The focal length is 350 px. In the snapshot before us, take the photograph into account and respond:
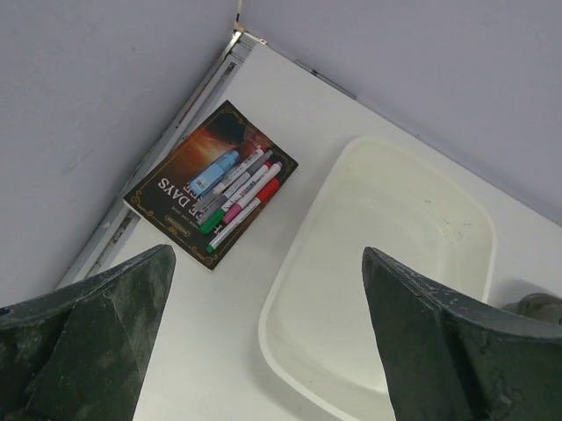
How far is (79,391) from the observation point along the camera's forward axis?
82 mm

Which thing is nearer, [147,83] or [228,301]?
[147,83]

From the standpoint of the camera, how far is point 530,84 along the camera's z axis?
0.464 metres

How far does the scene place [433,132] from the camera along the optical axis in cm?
60.8

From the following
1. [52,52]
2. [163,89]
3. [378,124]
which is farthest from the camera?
[378,124]

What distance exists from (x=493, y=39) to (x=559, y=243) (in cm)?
43.7

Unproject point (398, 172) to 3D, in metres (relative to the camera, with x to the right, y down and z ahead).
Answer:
(0.189, -0.065, 0.549)

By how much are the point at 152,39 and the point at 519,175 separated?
62.7 cm

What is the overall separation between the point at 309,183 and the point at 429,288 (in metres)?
0.440

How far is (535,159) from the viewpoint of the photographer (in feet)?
1.850

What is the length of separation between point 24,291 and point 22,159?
0.179m

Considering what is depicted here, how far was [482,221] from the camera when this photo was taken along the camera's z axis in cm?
52.1

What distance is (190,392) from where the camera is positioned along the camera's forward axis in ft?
1.338

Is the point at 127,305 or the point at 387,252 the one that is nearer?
the point at 127,305

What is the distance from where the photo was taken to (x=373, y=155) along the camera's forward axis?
1.753ft

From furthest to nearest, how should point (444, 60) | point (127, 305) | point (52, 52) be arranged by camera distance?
point (444, 60), point (52, 52), point (127, 305)

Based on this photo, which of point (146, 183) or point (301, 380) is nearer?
point (301, 380)

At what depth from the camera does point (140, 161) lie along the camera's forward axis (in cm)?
47.5

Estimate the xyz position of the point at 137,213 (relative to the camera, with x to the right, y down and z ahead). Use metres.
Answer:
(-0.181, 0.001, 0.436)

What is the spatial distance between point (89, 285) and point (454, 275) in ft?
1.821

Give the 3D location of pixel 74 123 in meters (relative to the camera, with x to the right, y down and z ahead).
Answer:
(-0.171, -0.075, 0.283)

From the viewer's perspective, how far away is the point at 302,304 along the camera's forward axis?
476 millimetres

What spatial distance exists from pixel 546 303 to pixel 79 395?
0.622m
